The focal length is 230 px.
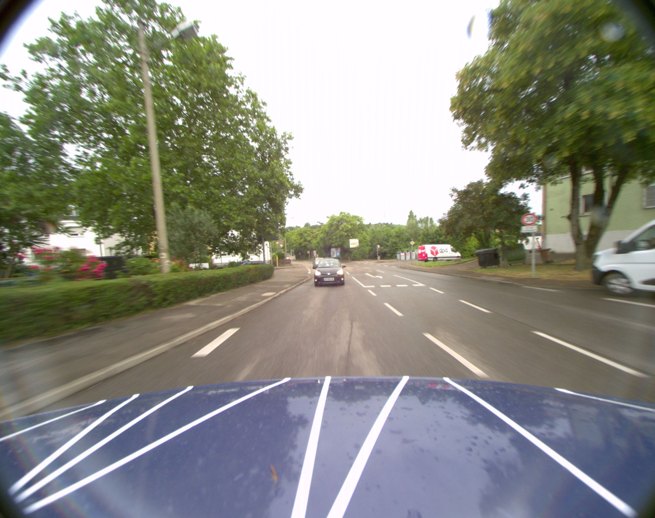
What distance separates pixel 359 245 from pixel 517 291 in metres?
41.3

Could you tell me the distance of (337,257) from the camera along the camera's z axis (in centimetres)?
6069

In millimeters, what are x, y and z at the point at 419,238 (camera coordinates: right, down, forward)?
(19699, -4999, 49993)

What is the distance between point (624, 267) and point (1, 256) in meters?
33.8

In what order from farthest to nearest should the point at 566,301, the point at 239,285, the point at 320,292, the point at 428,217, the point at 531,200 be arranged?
the point at 428,217, the point at 531,200, the point at 239,285, the point at 320,292, the point at 566,301

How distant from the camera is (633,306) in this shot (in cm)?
623

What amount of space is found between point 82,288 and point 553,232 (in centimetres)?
2653

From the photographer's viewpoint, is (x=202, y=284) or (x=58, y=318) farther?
(x=202, y=284)

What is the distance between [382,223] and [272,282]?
57.1m

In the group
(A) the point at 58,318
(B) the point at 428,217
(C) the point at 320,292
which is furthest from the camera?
(B) the point at 428,217

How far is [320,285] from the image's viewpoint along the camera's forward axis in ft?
40.1

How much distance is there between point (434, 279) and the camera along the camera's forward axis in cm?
1435

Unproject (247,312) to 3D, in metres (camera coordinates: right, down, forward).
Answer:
(-2.54, 1.58, 7.21)

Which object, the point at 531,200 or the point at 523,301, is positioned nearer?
the point at 523,301

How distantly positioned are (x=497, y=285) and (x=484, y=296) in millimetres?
3541

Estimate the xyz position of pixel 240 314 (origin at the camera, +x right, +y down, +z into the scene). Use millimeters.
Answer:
(-2660, 1592, 6932)

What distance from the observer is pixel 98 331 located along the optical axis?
17.9ft

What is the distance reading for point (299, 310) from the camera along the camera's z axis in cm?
751

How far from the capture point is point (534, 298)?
773 cm

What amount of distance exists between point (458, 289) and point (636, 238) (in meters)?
5.13

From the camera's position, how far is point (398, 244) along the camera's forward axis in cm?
5141

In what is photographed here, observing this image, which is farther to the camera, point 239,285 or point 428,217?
point 428,217

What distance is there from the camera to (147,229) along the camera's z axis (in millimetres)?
15093
